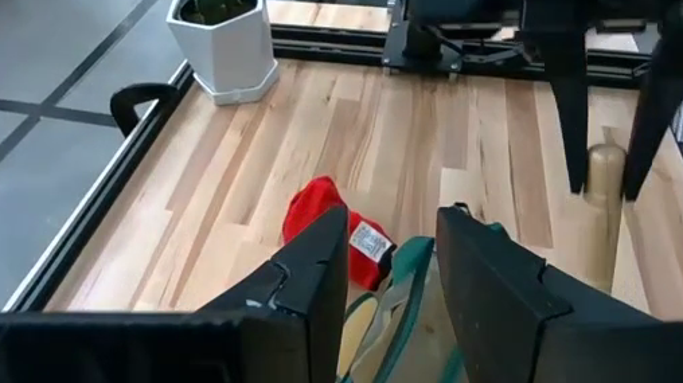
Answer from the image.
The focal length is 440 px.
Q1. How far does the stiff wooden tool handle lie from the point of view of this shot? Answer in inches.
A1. around 7.7in

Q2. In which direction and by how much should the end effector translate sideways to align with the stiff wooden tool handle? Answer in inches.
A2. 4.0in right

